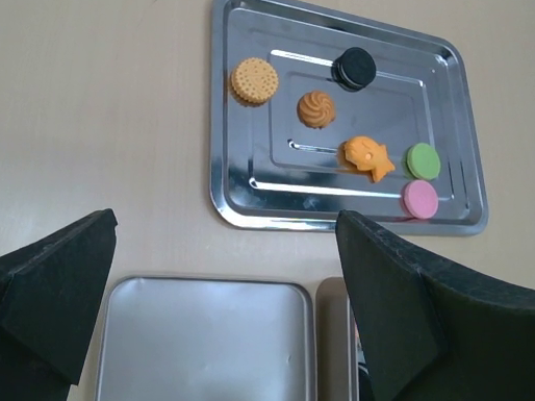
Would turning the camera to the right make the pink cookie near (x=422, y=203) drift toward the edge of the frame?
No.
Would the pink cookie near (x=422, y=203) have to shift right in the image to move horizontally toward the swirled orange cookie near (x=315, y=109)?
No.
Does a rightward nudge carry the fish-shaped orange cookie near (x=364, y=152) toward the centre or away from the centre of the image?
Away from the centre.
